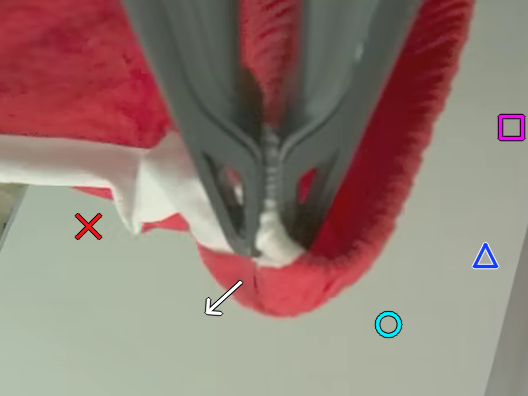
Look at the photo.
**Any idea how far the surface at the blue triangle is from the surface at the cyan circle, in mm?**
96

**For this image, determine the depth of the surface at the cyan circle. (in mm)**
464

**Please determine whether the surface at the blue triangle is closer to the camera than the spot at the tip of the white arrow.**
Yep.

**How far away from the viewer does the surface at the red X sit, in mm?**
850

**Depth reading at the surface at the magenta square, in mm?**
472

